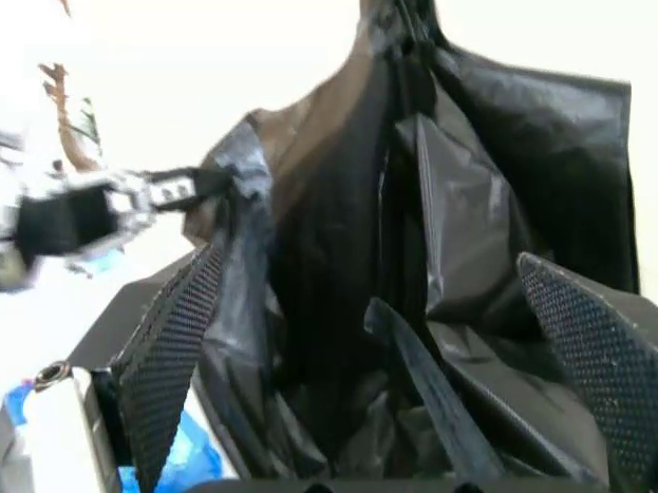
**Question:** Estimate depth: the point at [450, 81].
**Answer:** 26.6 centimetres from the camera.

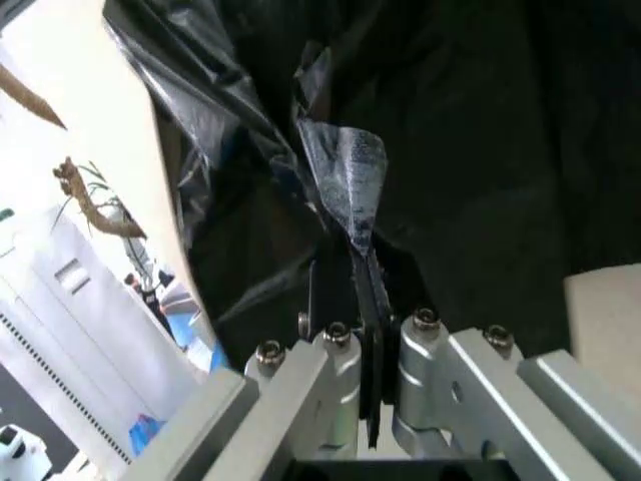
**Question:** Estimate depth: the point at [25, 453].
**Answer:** 285.3 centimetres from the camera.

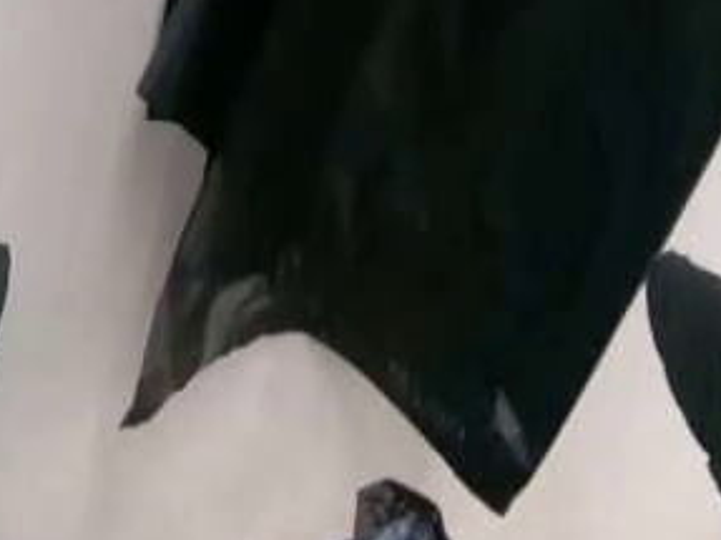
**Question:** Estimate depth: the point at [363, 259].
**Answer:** 50.5 centimetres from the camera.

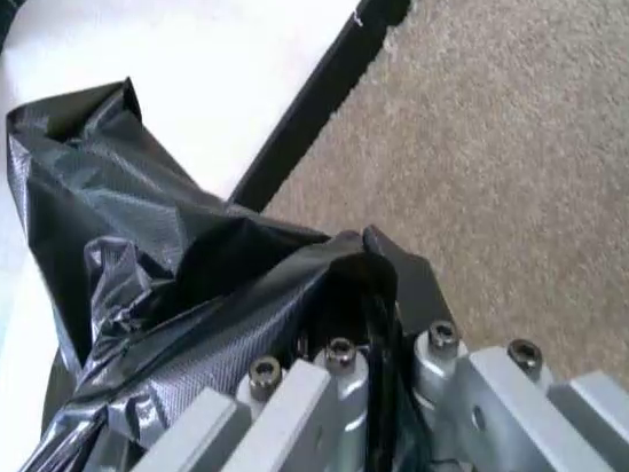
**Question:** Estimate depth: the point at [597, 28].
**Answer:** 28.9 centimetres from the camera.

